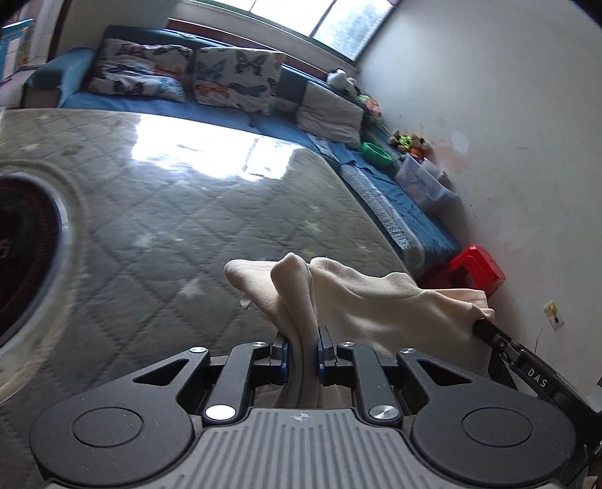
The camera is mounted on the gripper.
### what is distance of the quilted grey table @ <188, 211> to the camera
29.6 cm

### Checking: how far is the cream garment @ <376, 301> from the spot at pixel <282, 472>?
17.0 cm

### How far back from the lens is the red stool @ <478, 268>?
142.0 cm

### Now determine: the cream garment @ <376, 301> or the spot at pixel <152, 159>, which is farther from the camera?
the spot at pixel <152, 159>

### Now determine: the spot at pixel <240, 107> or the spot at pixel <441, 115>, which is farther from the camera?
the spot at pixel <441, 115>

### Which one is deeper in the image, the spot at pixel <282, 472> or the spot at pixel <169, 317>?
the spot at pixel <169, 317>

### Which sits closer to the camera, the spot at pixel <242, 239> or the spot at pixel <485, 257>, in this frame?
the spot at pixel <242, 239>

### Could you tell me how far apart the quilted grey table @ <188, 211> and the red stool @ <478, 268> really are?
161.8 cm

